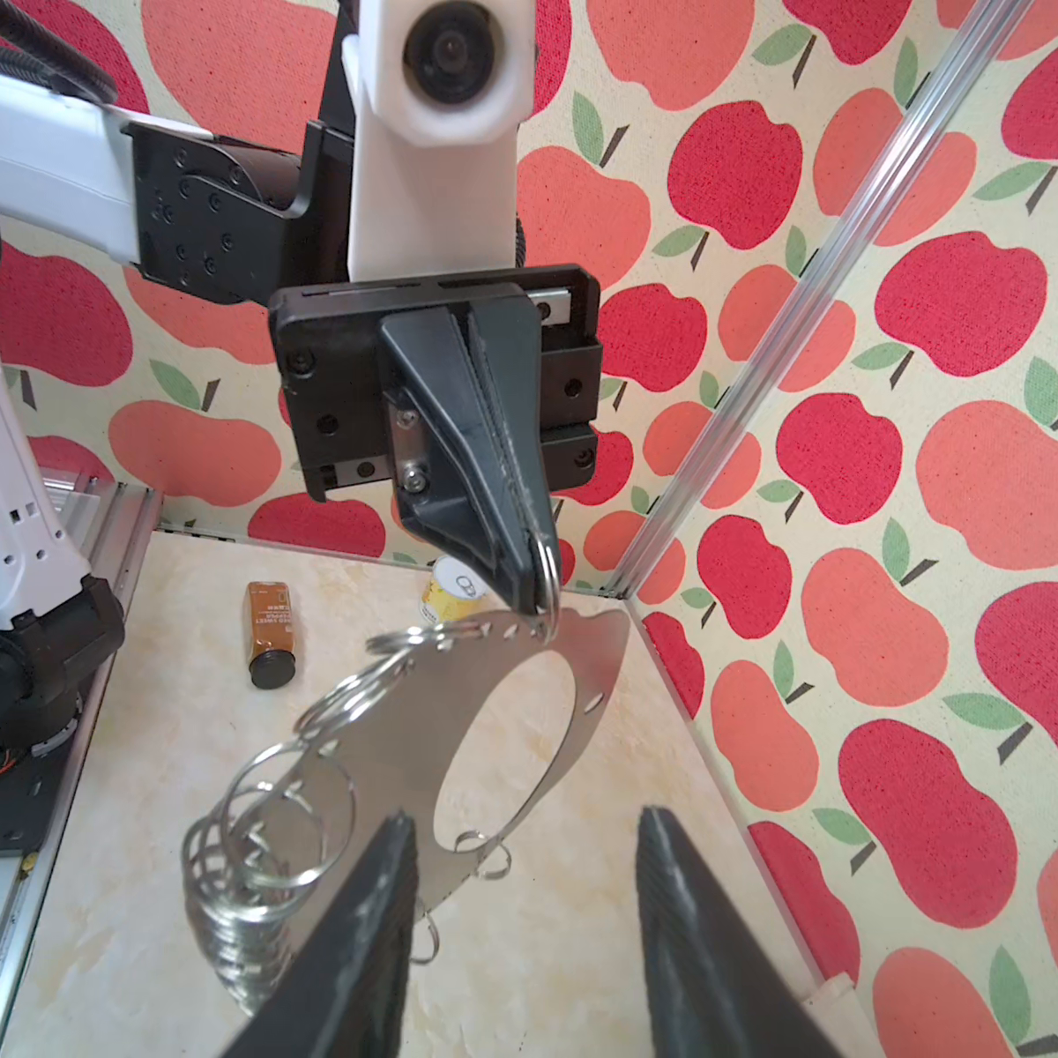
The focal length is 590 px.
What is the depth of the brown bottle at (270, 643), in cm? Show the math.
Real size ≈ 10.8 cm
Edge pixels: (268, 582), (273, 688)
Apparent size = sqrt((273 - 268)^2 + (688 - 582)^2) = 106 px
Depth = focal length * real size / apparent size = 590 * 10.8 / 106 = 60.1 cm
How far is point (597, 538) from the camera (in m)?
1.016
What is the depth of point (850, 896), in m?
0.658
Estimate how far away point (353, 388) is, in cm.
17.0
